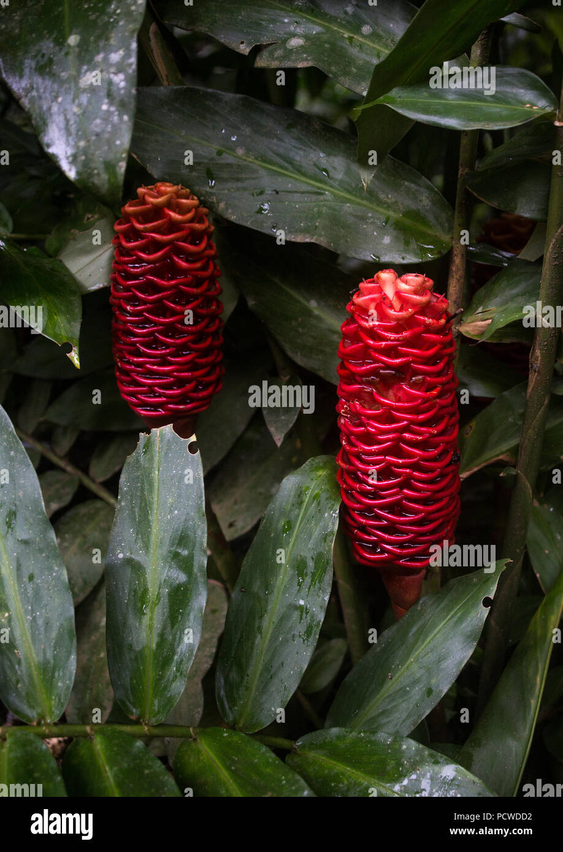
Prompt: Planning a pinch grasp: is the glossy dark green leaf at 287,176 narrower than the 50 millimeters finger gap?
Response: No

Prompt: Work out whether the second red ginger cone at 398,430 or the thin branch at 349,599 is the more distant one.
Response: The thin branch

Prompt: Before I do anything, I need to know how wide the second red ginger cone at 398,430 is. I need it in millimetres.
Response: 67 millimeters

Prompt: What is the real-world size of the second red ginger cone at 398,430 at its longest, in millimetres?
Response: 197 millimeters

